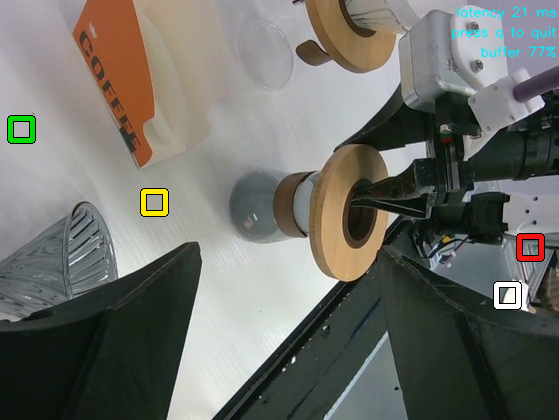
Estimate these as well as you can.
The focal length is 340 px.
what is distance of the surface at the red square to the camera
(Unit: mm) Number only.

1049

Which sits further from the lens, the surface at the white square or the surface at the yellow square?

surface at the white square

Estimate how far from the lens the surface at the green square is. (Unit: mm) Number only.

271

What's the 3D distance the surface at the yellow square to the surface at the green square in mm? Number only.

121

